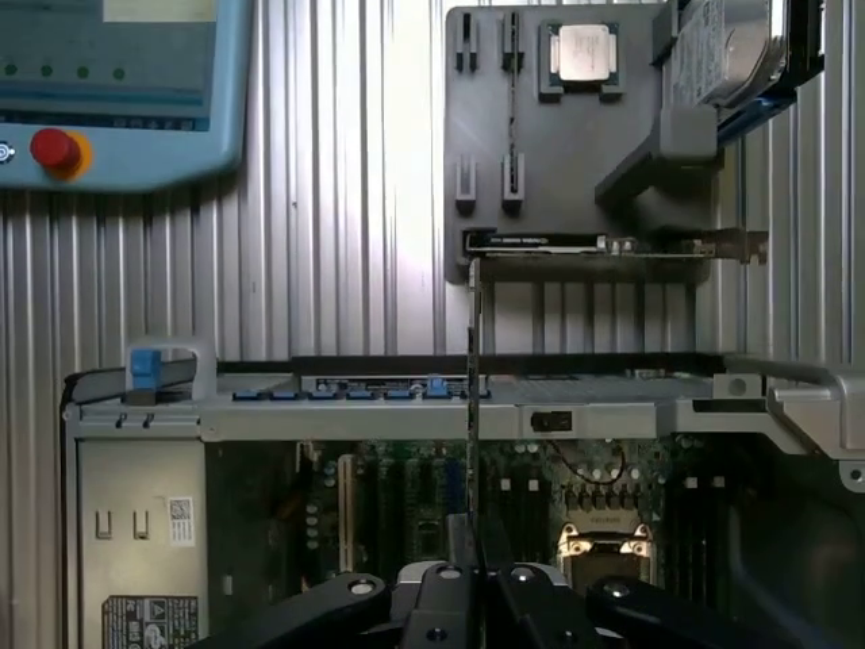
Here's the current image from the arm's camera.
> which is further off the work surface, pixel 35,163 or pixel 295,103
Pixel 35,163
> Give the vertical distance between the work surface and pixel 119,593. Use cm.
16.5 centimetres
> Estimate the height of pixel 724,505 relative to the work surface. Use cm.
2.1 centimetres
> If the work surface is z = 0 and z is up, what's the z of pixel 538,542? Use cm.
2.0 centimetres
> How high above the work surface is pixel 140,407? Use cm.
16.5 centimetres
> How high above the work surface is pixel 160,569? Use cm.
16.5 centimetres
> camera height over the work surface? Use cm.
42.7 centimetres
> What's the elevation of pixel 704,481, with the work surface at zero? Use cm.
2.8 centimetres
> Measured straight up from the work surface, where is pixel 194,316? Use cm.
0.0 centimetres
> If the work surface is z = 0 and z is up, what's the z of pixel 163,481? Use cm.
16.5 centimetres
